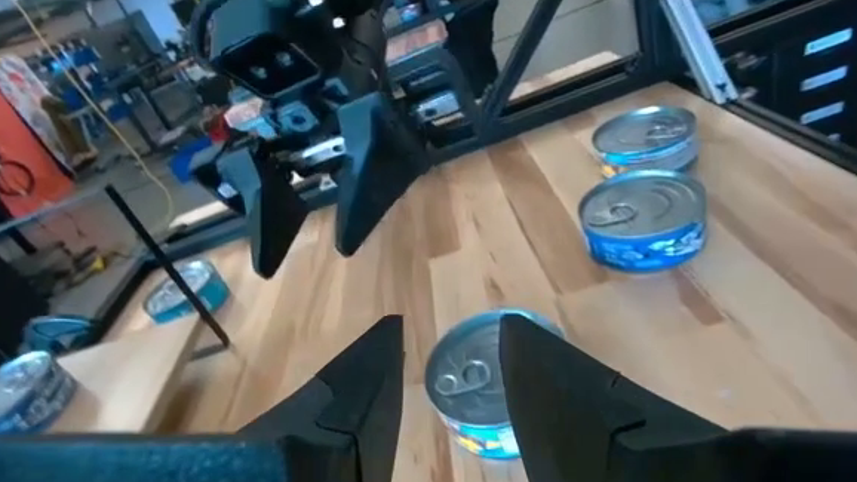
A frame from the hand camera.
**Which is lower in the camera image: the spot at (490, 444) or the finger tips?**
the spot at (490, 444)

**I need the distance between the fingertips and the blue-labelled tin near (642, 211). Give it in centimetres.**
roughly 28.0 centimetres

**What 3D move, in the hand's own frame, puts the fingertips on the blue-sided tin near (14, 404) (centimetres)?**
31.1 centimetres left / 17.2 centimetres down / 20.0 centimetres forward

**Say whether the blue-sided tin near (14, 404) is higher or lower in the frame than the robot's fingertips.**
lower

